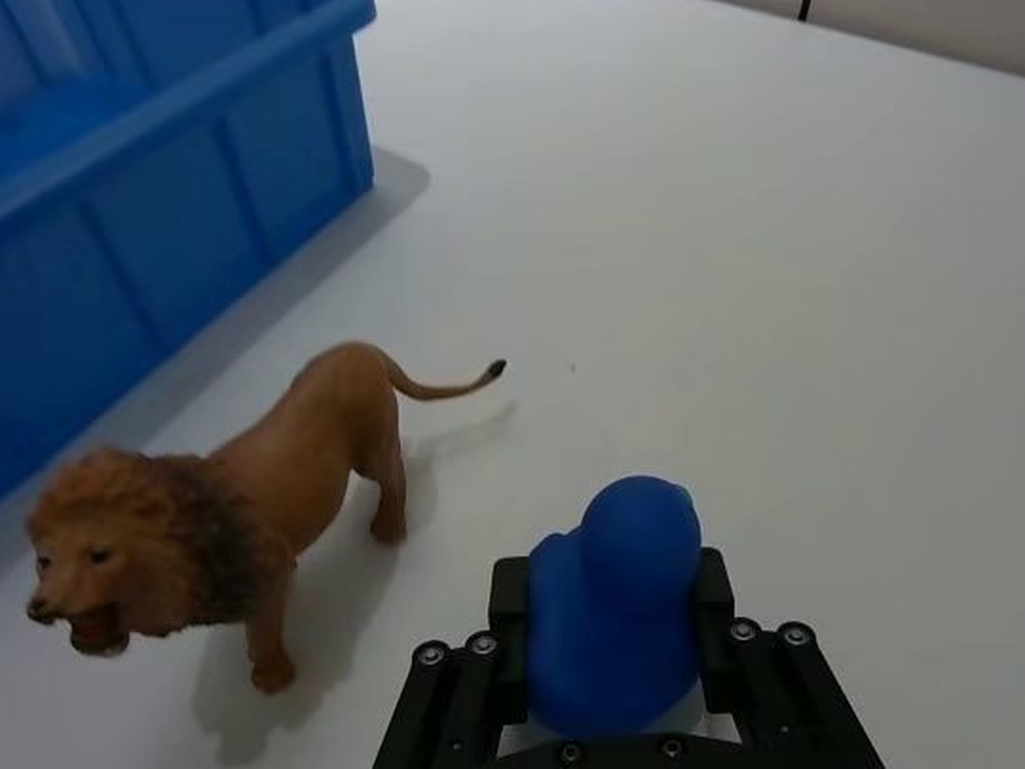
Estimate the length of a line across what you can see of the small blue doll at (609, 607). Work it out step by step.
Physical size ≈ 3.3 cm
Edges: (529, 605), (689, 609)
Apparent size = √((689 − 529)² + (609 − 605)²) = 160 px
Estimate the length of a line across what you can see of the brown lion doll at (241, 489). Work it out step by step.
Physical size ≈ 7.8 cm
Edges: (111, 656), (360, 339)
Apparent size = √((360 − 111)² + (656 − 339)²) = 403 px
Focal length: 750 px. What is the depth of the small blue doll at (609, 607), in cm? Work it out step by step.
Depth = focal length × physical size ÷ apparent size = 750 × 3.3 ÷ 160 = 15.5 cm
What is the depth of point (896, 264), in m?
0.28
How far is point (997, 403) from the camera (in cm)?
23.7
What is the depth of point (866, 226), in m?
0.29
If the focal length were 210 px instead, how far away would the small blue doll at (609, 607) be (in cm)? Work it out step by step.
Depth = focal length × physical size ÷ apparent size = 210 × 3.3 ÷ 160 = 4.3 cm
